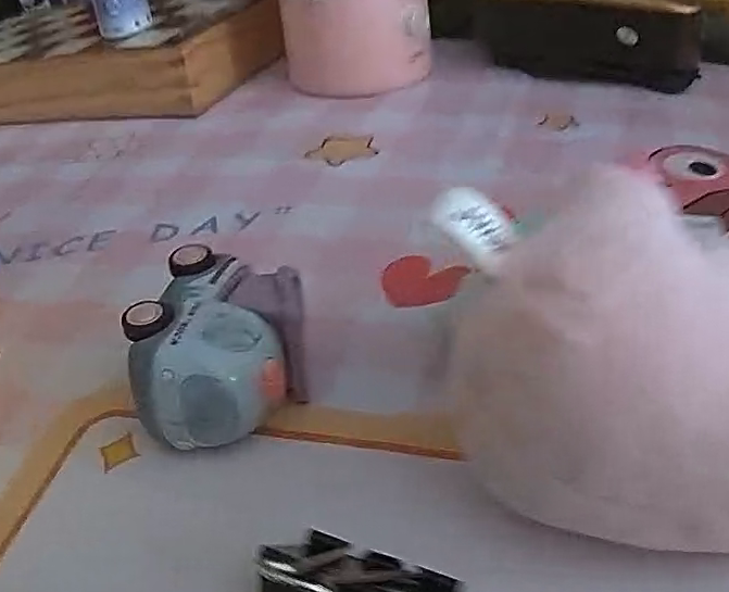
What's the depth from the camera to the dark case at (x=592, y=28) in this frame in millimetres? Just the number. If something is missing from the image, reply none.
422
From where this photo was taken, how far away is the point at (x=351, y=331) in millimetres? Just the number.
270
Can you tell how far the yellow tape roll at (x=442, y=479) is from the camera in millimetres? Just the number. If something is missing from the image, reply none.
none
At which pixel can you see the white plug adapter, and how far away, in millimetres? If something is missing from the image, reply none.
none
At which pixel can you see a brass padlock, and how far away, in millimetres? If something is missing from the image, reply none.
none
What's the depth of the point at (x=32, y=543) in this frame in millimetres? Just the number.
208
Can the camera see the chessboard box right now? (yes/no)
Yes.
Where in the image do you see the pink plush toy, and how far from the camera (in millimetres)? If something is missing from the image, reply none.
(x=663, y=392), 151 millimetres
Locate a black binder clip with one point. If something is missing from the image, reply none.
(x=359, y=588)
